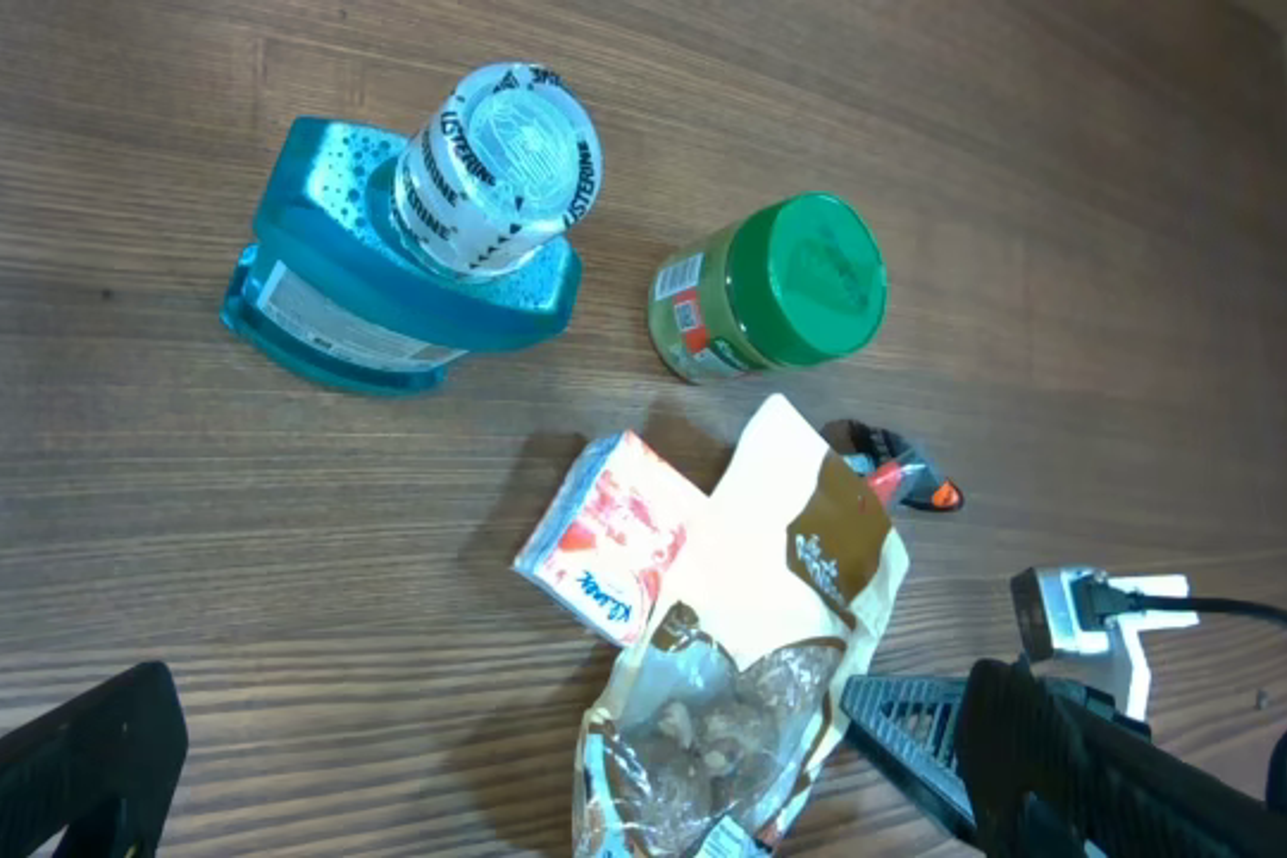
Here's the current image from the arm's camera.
How far does the green-lidded jar extend at its longest, in millimeters?
100 mm.
Give me the direct distance from the blue bottle @ column 411, row 265 to the green-lidded jar @ column 771, row 296. Use millimeters.
168 mm.
Grasp planning: width of the green-lidded jar, in millimeters?
61 mm.
